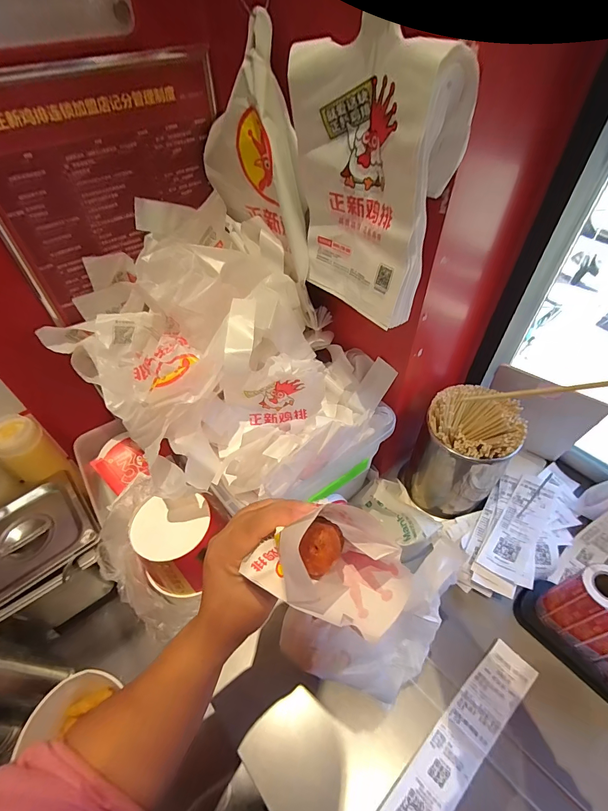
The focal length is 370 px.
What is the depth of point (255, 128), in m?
0.399
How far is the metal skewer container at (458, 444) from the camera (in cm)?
55.8
